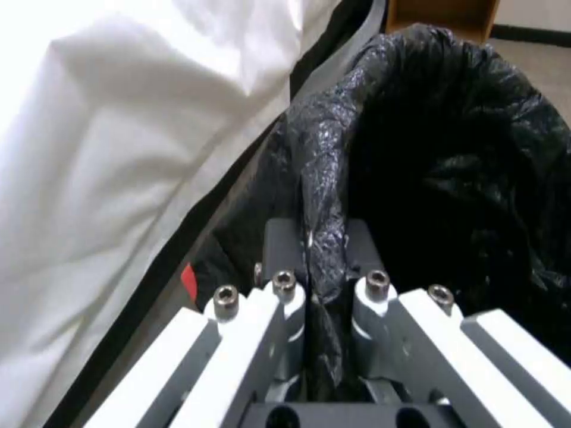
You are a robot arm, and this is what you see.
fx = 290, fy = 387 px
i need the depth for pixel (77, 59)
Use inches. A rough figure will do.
7
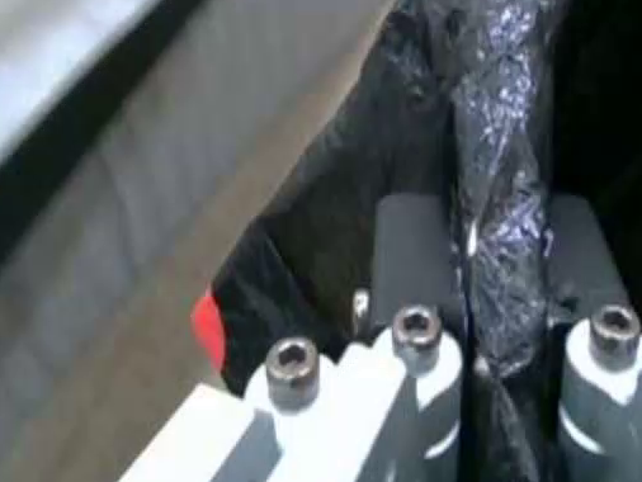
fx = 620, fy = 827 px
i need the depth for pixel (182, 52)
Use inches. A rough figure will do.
23
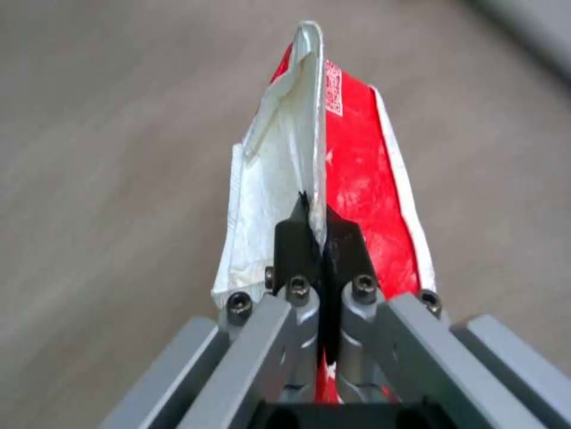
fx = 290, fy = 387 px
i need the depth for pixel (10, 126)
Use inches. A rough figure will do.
9
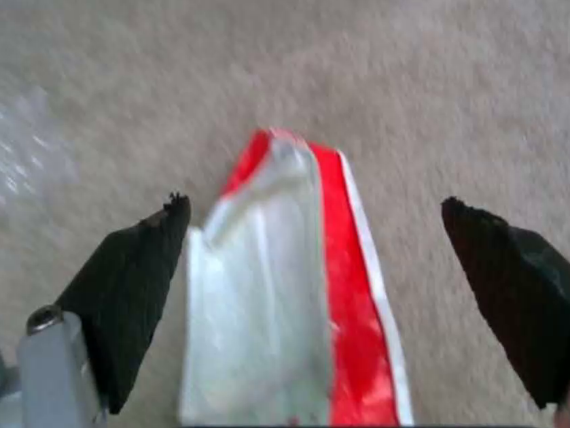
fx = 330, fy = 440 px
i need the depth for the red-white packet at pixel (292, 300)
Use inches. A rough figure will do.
6
